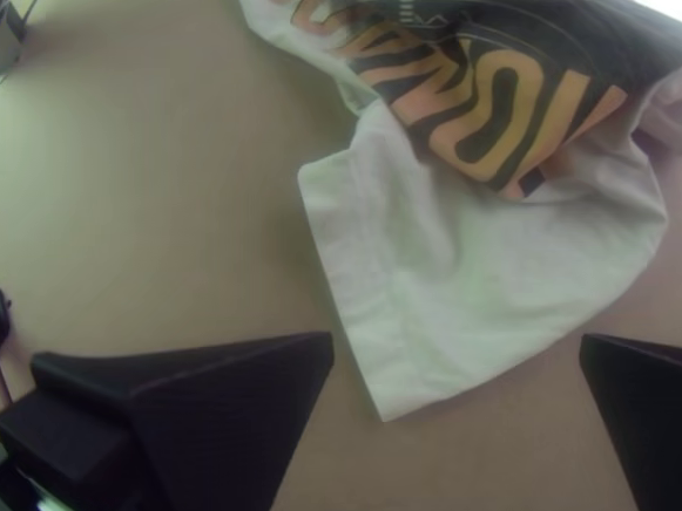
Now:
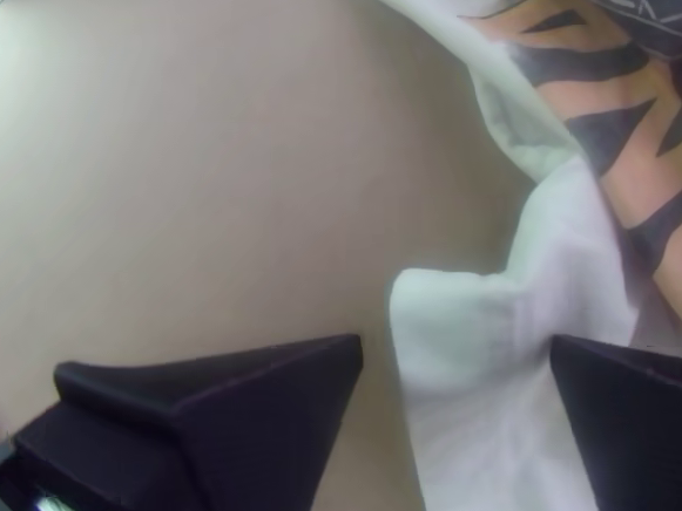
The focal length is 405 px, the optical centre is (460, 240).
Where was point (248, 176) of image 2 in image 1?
[224, 151]
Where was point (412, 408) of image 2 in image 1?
[314, 226]
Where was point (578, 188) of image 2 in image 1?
[379, 111]
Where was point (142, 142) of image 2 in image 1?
[158, 146]
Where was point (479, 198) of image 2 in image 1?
[345, 140]
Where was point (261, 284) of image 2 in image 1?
[236, 201]
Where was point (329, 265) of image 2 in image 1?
[271, 185]
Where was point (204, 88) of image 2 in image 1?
[192, 112]
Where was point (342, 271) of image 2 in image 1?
[277, 186]
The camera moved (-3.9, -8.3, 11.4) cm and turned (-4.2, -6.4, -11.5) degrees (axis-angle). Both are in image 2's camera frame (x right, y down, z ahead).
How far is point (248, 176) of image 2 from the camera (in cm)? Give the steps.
Same point in image 1: (224, 151)
Lens distortion: too large to triangulate
Estimated depth ~ 13.4 cm
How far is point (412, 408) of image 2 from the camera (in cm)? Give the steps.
Same point in image 1: (314, 226)
Lens distortion: too large to triangulate
Estimated depth ~ 10.9 cm
